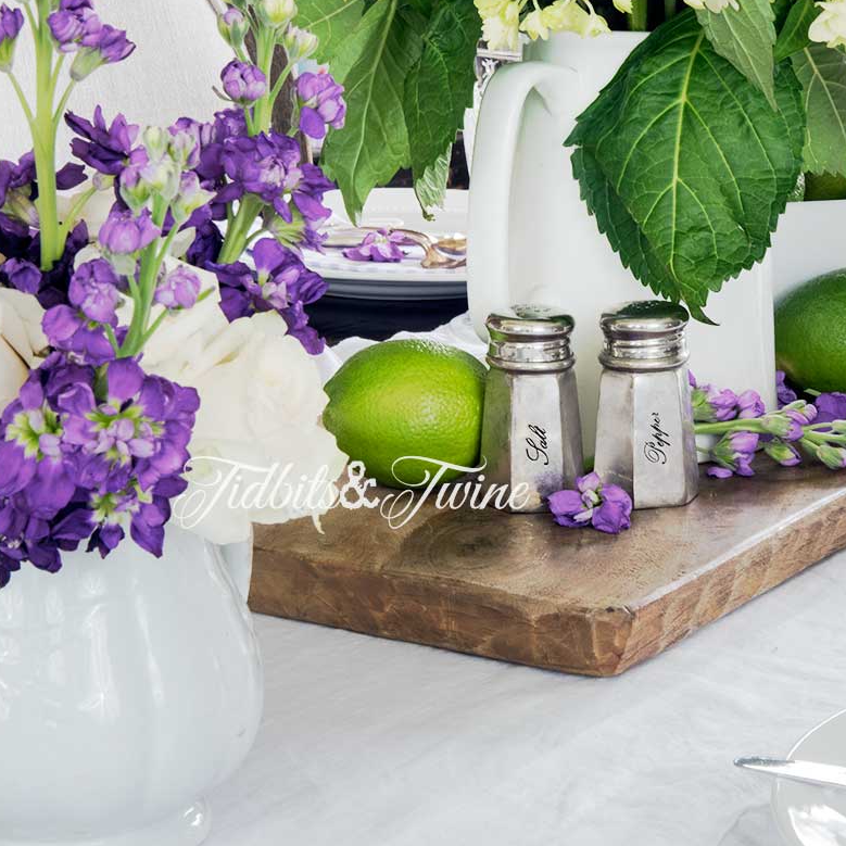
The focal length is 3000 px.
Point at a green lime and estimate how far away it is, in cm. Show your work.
Location: (407, 411)
Endpoints: (326, 394), (480, 424)
Apparent size = sqrt((480 - 326)^2 + (424 - 394)^2) = 157 px
Physical size ≈ 7.0 cm
Depth = focal length * physical size / apparent size = 3000 * 7.0 / 157 = 133.8 cm
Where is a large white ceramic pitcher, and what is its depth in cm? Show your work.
Location: (565, 230)
Endpoints: (485, 88), (769, 405)
Apparent size = sqrt((769 - 485)^2 + (405 - 88)^2) = 426 px
Physical size ≈ 19.5 cm
Depth = focal length * physical size / apparent size = 3000 * 19.5 / 426 = 137.3 cm
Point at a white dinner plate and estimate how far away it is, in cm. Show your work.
Location: (400, 269)
Endpoints: (327, 282), (466, 217)
Apparent size = sqrt((466 - 327)^2 + (282 - 217)^2) = 153 px
Physical size ≈ 8.6 cm
Depth = focal length * physical size / apparent size = 3000 * 8.6 / 153 = 168.6 cm
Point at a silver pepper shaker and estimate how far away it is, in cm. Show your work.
Location: (646, 405)
Endpoints: (641, 304), (652, 504)
Apparent size = sqrt((652 - 641)^2 + (504 - 304)^2) = 200 px
Physical size ≈ 8.7 cm
Depth = focal length * physical size / apparent size = 3000 * 8.7 / 200 = 130.5 cm
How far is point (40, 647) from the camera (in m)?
1.05
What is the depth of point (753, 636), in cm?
125.8
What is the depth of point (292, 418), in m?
1.04
